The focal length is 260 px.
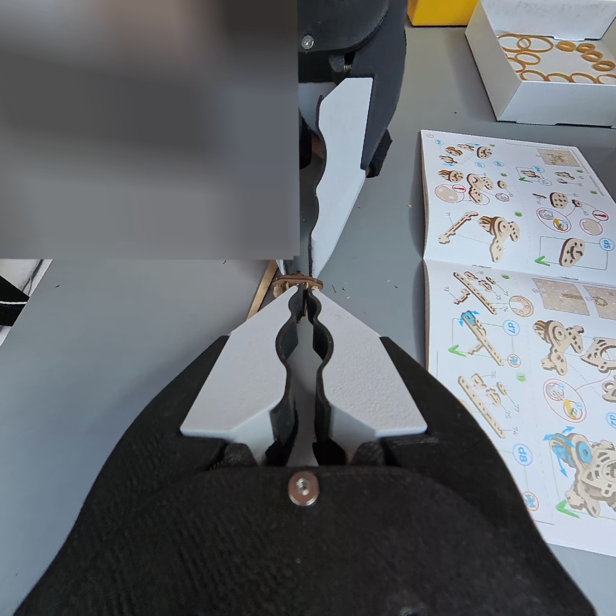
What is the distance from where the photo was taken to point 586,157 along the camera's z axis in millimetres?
237

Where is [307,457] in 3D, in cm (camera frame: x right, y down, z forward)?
(0.0, 7.9, 13.7)

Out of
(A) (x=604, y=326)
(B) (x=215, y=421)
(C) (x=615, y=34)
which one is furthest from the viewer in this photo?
(C) (x=615, y=34)

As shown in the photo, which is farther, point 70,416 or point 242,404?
point 70,416

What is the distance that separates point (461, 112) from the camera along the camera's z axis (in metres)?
0.26

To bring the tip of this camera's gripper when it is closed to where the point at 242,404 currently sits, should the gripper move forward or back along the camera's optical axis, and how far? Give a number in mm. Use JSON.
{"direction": "back", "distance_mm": 82}

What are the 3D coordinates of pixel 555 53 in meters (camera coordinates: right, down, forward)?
(0.299, -0.308, 0.313)

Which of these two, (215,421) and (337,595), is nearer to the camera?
(337,595)

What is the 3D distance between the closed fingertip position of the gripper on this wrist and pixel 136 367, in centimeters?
11.3

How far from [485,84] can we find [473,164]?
0.14m

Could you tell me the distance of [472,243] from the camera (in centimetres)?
18.7

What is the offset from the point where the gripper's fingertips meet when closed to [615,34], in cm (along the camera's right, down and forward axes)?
(36.9, -31.3, 15.5)

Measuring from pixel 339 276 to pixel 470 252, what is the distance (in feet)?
0.32

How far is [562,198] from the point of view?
0.662 ft

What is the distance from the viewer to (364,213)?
0.682ft

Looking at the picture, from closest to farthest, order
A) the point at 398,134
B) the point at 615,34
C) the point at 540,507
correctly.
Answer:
1. the point at 540,507
2. the point at 398,134
3. the point at 615,34

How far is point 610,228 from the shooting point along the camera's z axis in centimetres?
18.7

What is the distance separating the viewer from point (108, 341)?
162 mm

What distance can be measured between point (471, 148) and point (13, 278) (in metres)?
0.41

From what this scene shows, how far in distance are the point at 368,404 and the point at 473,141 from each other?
11.29 inches

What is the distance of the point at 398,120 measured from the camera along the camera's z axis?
25.8cm

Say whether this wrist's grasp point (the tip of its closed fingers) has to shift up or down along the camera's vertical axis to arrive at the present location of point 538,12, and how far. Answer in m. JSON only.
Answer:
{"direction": "up", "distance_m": 0.342}

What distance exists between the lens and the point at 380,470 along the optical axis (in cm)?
5.3

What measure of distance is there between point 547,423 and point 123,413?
0.23m

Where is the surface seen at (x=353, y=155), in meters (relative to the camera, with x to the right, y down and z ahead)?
(0.024, -0.079, 0.134)

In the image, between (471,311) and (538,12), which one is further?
(538,12)
